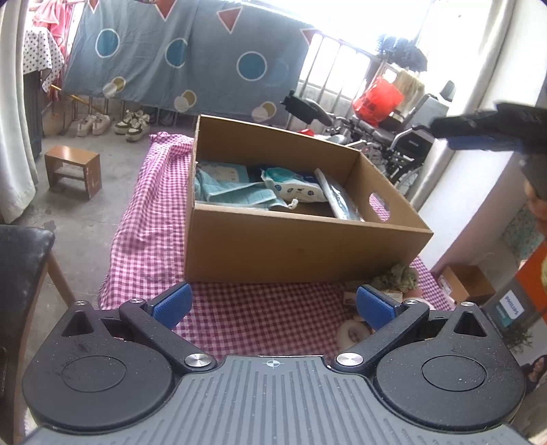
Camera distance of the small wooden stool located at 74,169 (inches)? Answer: 34.5
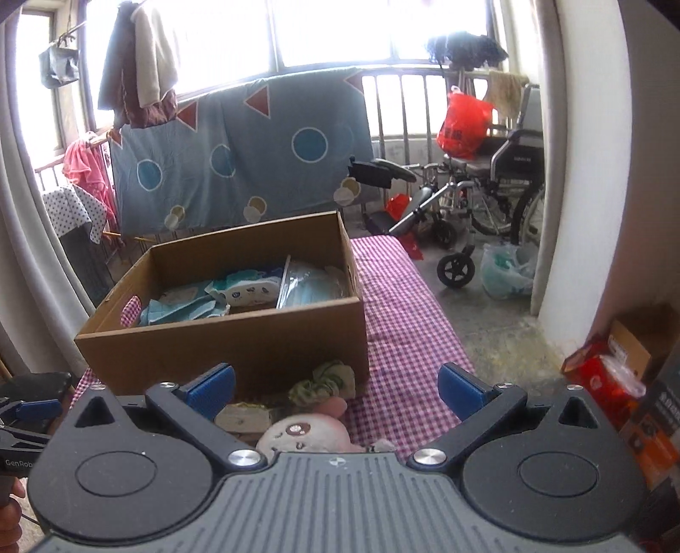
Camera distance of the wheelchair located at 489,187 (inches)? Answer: 41.4
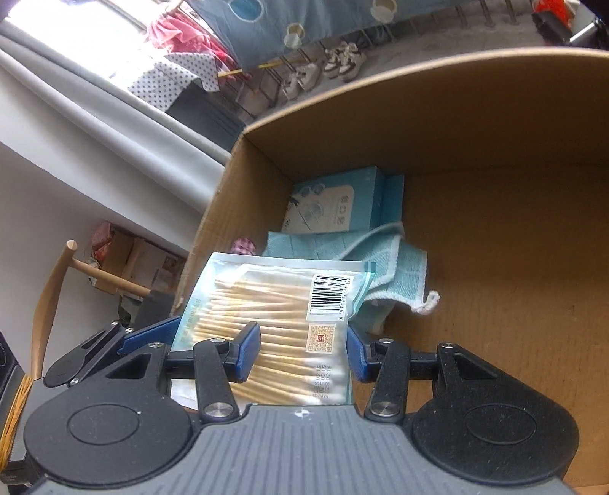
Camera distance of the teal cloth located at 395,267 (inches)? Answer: 7.6
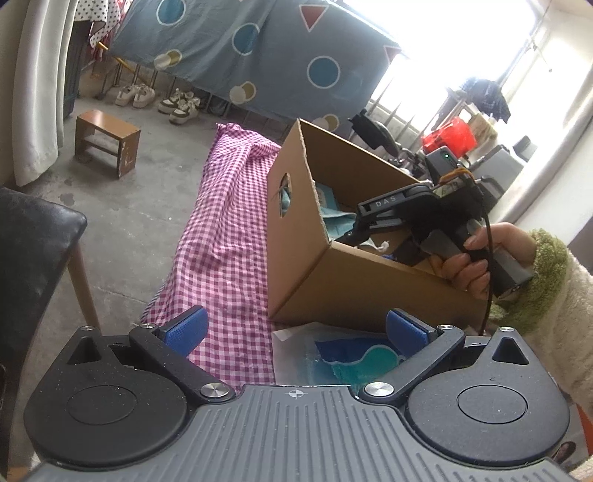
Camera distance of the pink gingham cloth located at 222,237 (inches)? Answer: 12.0
